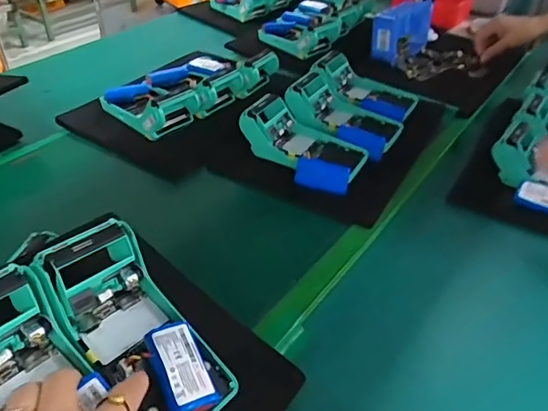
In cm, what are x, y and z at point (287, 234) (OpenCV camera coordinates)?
(1.6, 3.6, 58.6)

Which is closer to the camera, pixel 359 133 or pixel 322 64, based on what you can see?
pixel 359 133

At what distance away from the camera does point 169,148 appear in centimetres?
69.0

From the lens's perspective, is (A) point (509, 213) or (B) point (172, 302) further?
(A) point (509, 213)

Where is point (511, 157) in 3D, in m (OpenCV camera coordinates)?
(0.314, -0.064, 0.632)

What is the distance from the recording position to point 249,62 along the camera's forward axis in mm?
751

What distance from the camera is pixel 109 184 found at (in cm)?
64.3

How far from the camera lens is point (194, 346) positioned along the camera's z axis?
0.364 m

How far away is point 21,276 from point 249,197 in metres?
0.326

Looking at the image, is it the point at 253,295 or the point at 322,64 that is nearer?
the point at 253,295

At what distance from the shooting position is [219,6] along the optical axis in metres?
1.154

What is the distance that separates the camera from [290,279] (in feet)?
1.844

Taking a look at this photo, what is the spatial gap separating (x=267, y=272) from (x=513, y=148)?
14.13 inches

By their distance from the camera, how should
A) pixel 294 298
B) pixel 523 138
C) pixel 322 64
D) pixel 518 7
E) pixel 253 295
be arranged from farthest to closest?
pixel 518 7
pixel 322 64
pixel 523 138
pixel 253 295
pixel 294 298

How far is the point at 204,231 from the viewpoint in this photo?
23.89 inches

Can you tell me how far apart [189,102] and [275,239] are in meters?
0.253

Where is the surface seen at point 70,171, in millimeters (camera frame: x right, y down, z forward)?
(-280, -47, 649)

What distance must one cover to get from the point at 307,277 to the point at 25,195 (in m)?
0.392

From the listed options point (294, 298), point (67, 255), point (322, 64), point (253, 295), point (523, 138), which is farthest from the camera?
point (322, 64)

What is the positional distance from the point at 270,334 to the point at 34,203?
0.372 meters

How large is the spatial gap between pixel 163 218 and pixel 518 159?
18.55 inches

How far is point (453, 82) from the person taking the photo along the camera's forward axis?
90.3 cm

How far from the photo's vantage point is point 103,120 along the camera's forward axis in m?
0.733
